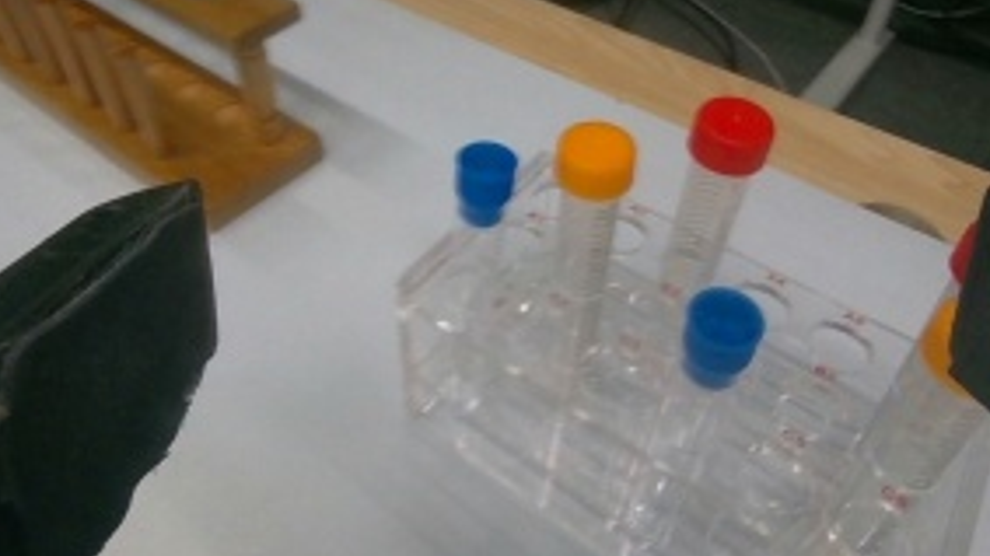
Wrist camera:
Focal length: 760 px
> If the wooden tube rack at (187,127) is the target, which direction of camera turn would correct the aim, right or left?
Left.
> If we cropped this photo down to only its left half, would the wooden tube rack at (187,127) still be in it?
Yes.
